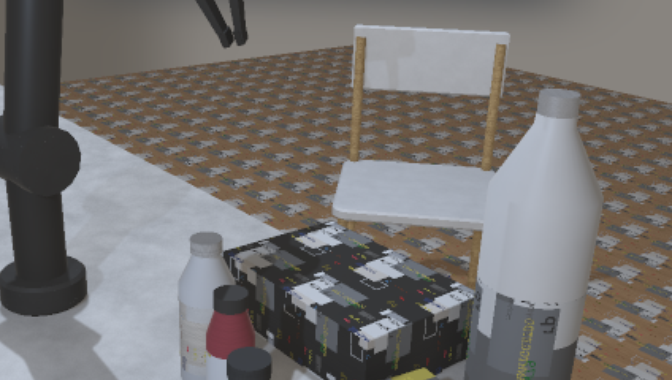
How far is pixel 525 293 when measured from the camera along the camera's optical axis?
0.638 meters

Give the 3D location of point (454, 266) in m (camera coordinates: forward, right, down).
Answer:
(2.817, 0.406, 0.268)

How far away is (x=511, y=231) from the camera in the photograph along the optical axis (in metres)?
0.630

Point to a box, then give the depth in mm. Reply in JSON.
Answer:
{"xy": [351, 306], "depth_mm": 785}

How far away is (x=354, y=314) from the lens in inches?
30.34

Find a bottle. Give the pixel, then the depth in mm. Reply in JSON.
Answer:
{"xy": [198, 303], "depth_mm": 736}

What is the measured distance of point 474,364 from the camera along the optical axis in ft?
2.262

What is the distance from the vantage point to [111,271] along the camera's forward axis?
99.2cm

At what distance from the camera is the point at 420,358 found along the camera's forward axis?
0.787 meters

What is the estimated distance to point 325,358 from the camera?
0.780 meters

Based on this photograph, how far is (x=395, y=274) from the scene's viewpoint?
85.5cm
